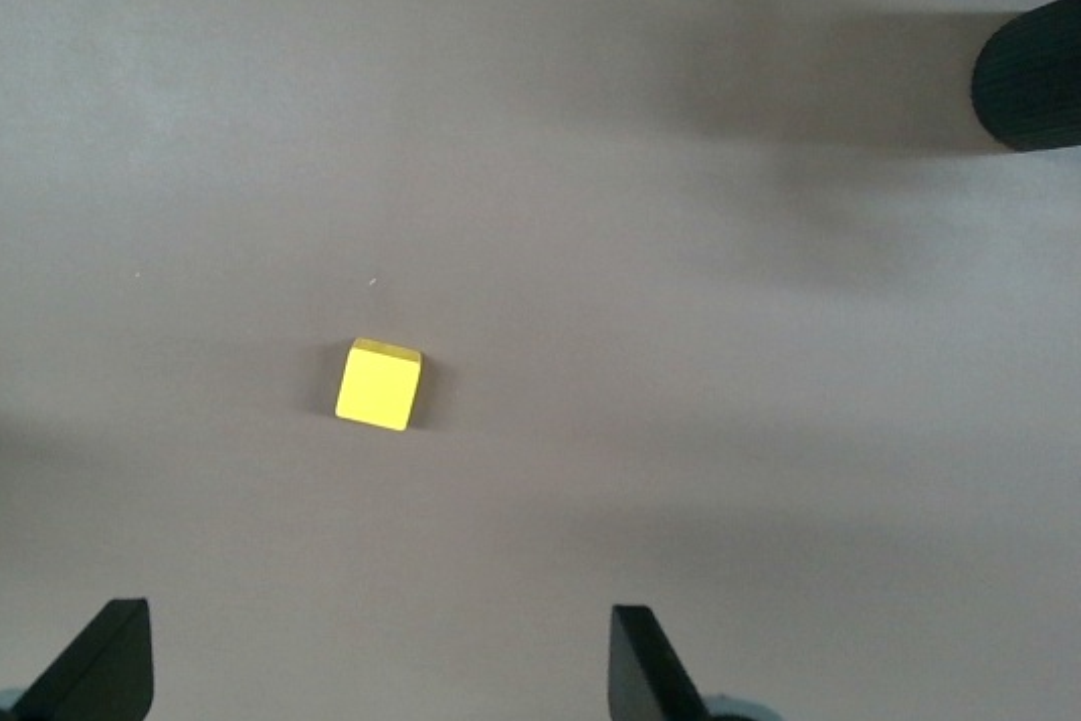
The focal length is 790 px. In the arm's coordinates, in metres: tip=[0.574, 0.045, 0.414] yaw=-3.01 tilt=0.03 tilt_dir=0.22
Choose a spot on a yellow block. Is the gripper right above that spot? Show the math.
Yellow block: pixel (378, 388)
Going straight down, the gripper lands at: (434, 353)
Gap right in the image ≈ -0.038 m
Gap up in the image ≈ -0.017 m
Image right, in the arm's axes = (cos(yaw), sin(yaw)) = (cos(-3.01), sin(-3.01)) = (-0.991, -0.131)
Image up, in the arm's axes = (-sin(yaw), cos(yaw)) = (0.131, -0.991)
Move = gap right * image right + gap up * image up = -0.038 * (-0.991, -0.131) + (-0.017) * (0.131, -0.991) = (0.035, 0.022) m
Target = tip + move = (0.574, 0.045) + (0.035, 0.022) = (0.609, 0.067) m
Distance to move = sqrt(0.035^2 + 0.022^2) = 0.041 m
Lined up (within 0.02 m)? 0.041 >= 0.02, so no
